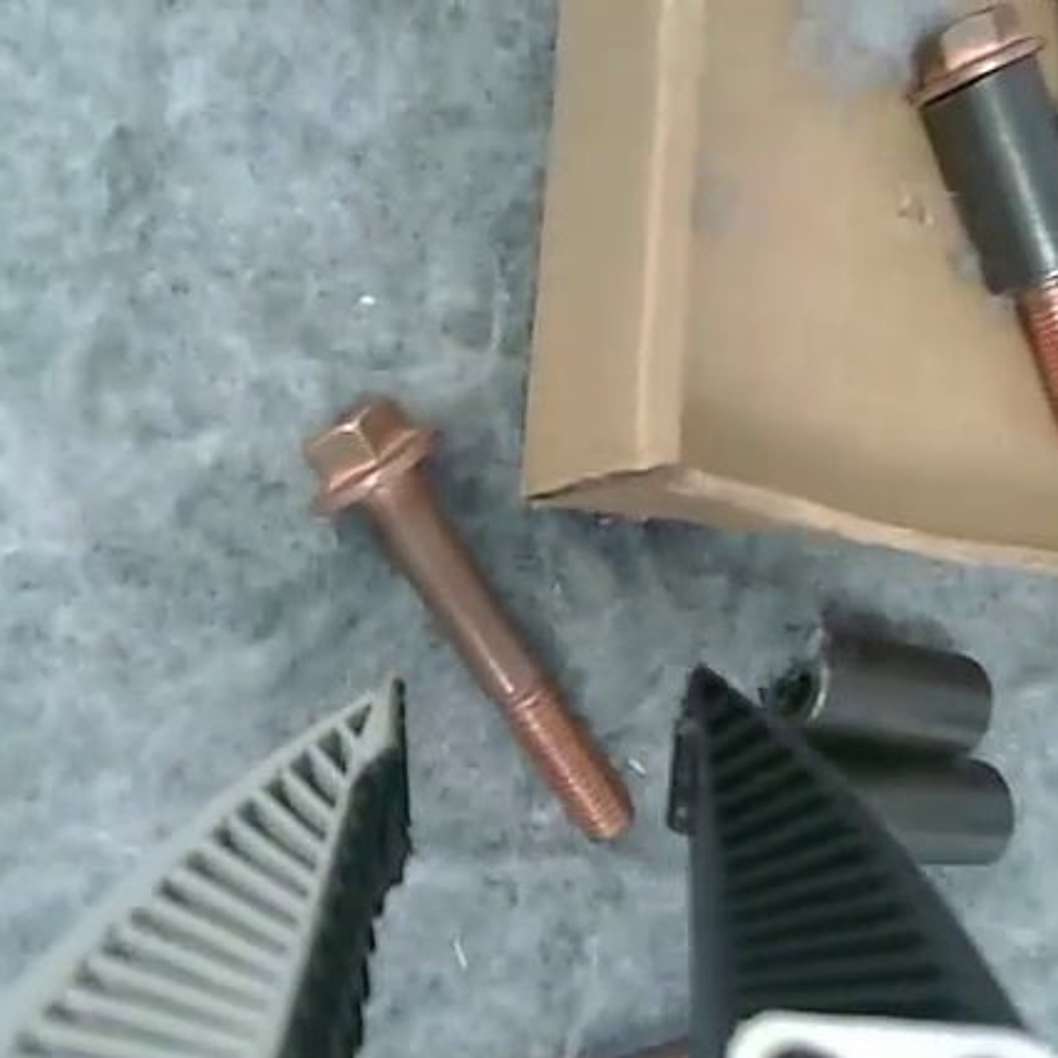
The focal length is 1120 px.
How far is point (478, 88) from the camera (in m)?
0.167
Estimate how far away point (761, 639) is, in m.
0.183
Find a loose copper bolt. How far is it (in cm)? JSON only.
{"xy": [468, 612], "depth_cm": 16.0}
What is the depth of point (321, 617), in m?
0.163
